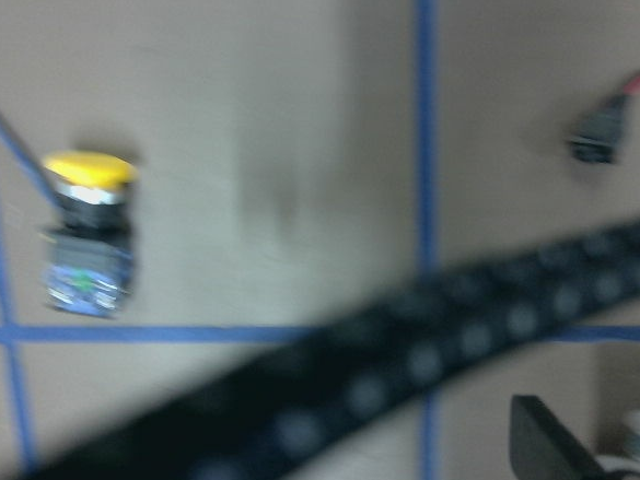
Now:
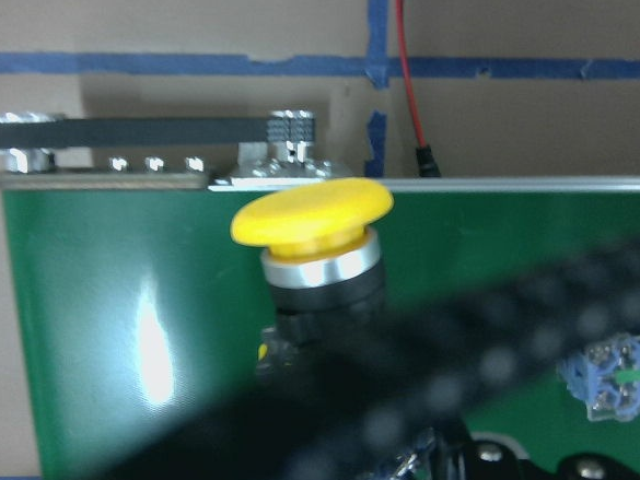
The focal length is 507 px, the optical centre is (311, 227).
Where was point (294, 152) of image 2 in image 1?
out of view
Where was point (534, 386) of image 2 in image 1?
out of view
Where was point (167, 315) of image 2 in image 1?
out of view
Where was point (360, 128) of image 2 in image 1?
out of view
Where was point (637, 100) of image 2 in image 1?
out of view
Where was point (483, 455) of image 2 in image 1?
on the gripper
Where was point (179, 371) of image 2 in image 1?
out of view
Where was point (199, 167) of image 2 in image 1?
out of view
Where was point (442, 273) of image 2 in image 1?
out of view
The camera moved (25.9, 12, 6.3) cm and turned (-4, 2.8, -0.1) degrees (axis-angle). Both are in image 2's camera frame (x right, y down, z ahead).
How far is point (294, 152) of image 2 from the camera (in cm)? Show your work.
In image 1: out of view, so can't triangulate
Estimated depth ≈ 21.5 cm
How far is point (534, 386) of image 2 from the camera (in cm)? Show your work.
In image 1: out of view, so can't triangulate
Estimated depth ≈ 20.5 cm
